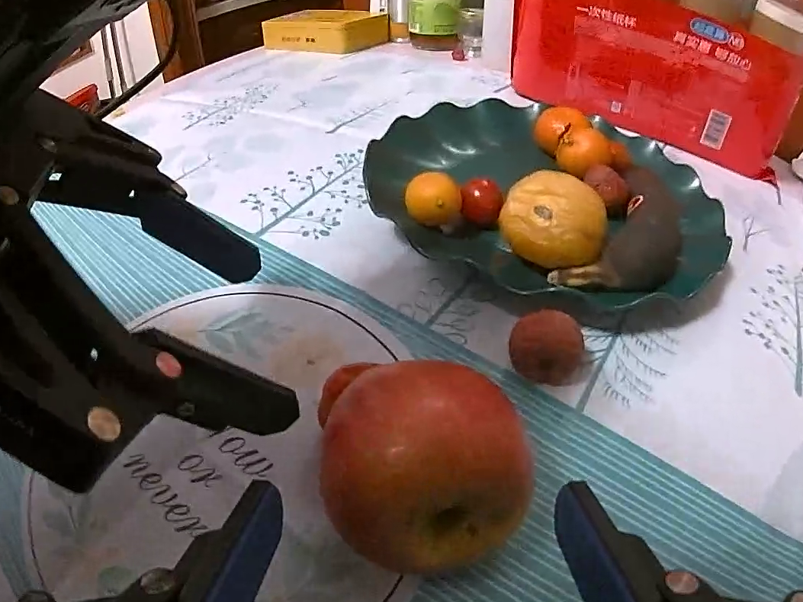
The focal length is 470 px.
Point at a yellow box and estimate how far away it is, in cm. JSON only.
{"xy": [303, 30], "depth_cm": 52.6}
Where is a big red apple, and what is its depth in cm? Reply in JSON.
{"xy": [426, 477], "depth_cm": 11.2}
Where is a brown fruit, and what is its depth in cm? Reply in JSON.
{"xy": [545, 343], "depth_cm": 18.3}
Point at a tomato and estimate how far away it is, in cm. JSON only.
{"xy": [482, 195], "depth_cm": 24.6}
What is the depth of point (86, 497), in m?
0.16
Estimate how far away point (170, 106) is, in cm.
44.1
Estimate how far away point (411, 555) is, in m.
0.12
